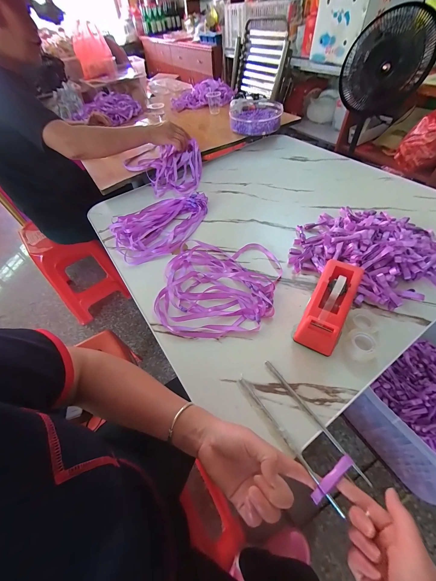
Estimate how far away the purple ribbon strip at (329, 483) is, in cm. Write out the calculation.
Opposite edges: (351, 458), (312, 500)
Actual size ≈ 6.8 cm
Size in pixels = √((351 − 312)² + (500 − 458)²) = 57 px
Focal length ≈ 230 px
Depth = focal length × actual size / size in pixels = 230 × 6.8 / 57 = 27.4 cm
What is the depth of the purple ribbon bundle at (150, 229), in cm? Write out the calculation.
Opposite edges: (115, 244), (207, 212)
Actual size ≈ 25.4 cm
Size in pixels = √((207 − 115)² + (244 − 212)²) = 97 px
Depth = focal length × actual size / size in pixels = 230 × 25.4 / 97 = 60.2 cm
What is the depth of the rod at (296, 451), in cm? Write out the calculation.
Opposite edges: (241, 378), (341, 517)
Actual size ≈ 22.8 cm
Size in pixels = √((341 − 241)² + (517 − 378)²) = 171 px
Depth = focal length × actual size / size in pixels = 230 × 22.8 / 171 = 30.7 cm
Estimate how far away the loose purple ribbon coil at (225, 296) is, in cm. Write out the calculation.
Opposite edges: (156, 297), (274, 296)
Actual size ≈ 24.0 cm
Size in pixels = √((274 − 156)² + (297 − 296)²) = 118 px
Depth = focal length × actual size / size in pixels = 230 × 24.0 / 118 = 46.8 cm
